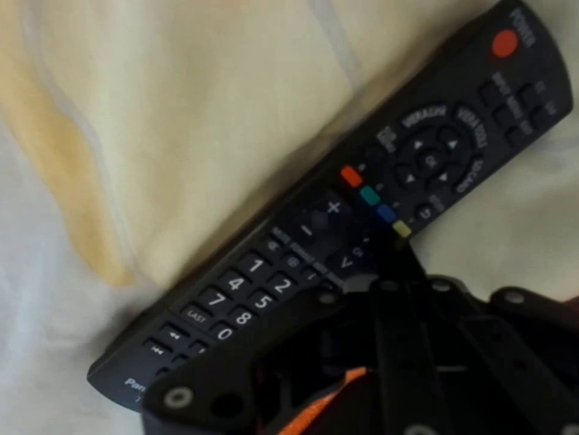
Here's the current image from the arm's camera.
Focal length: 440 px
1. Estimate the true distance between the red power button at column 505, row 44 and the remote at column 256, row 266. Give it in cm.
11.0 cm
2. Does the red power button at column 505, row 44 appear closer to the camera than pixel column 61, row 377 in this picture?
Yes
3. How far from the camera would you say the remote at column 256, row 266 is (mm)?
163 mm
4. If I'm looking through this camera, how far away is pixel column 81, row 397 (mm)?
197 mm
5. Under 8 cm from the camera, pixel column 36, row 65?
No
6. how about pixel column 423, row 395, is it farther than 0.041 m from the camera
Yes
